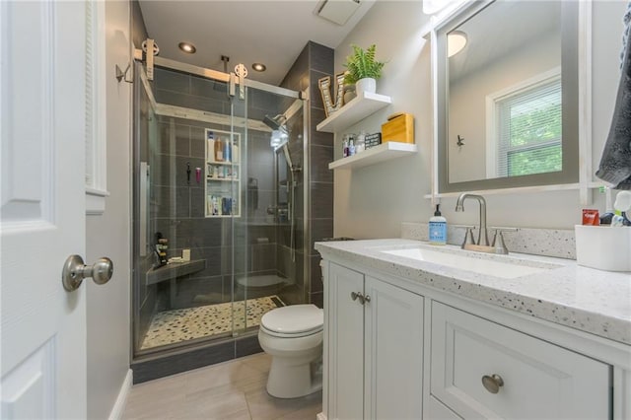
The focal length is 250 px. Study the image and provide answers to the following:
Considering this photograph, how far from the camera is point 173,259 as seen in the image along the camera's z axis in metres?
2.38

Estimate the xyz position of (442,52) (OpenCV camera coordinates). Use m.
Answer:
(0.64, -0.80, 1.27)

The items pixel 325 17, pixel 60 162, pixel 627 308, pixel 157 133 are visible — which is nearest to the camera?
pixel 627 308

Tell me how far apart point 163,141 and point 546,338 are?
275 cm

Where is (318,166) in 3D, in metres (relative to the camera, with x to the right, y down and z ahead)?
(0.03, -0.38, 2.19)

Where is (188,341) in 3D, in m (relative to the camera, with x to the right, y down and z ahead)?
(-0.90, 0.94, 1.79)

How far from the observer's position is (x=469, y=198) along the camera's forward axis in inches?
42.8

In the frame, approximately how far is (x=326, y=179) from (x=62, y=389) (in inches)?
76.8

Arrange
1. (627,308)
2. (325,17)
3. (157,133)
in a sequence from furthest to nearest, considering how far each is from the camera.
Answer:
(157,133)
(325,17)
(627,308)

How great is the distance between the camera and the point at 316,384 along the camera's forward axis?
4.95 ft

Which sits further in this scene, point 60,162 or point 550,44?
point 550,44

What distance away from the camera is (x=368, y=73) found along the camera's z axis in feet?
5.12

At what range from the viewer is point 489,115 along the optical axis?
1.11 meters

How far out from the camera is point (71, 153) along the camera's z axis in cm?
48

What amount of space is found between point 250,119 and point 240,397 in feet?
6.85

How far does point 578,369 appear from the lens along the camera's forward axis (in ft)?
1.27

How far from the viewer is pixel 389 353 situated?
774 millimetres

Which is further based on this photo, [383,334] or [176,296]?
[176,296]

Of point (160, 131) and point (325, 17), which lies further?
point (160, 131)

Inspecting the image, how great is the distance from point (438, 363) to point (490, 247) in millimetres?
565

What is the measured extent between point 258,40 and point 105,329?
7.40 ft

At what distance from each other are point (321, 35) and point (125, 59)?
141 cm

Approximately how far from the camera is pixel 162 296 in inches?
90.3
